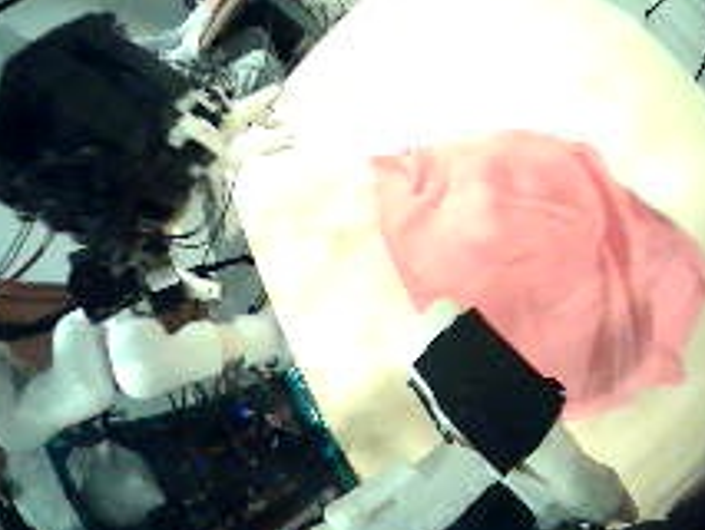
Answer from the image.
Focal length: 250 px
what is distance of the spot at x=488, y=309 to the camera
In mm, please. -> approx. 180 millimetres
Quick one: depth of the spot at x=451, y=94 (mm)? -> approx. 265 millimetres
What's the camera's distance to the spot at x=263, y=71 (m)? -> approx. 0.863 metres
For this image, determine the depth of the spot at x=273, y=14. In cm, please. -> approx. 111.7 centimetres
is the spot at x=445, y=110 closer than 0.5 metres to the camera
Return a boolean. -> true
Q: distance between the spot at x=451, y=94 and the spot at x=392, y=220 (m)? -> approx. 0.223 metres
